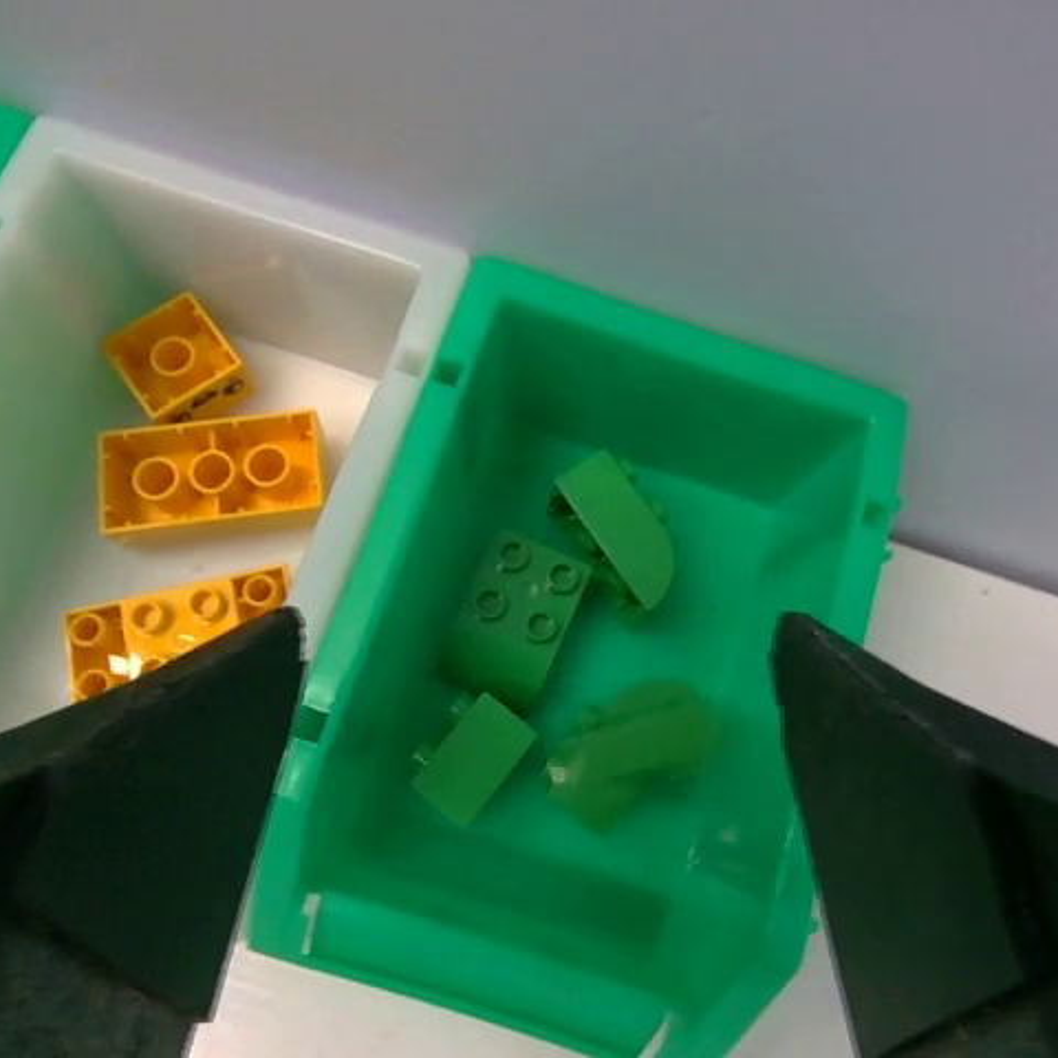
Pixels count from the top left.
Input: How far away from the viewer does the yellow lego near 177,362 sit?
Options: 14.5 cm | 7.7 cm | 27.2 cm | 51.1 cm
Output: 27.2 cm
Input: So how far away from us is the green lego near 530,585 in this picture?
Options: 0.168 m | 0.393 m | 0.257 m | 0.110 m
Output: 0.257 m
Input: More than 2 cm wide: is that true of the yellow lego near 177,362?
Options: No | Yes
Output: Yes
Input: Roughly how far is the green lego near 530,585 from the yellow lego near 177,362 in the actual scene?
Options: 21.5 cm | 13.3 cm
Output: 13.3 cm
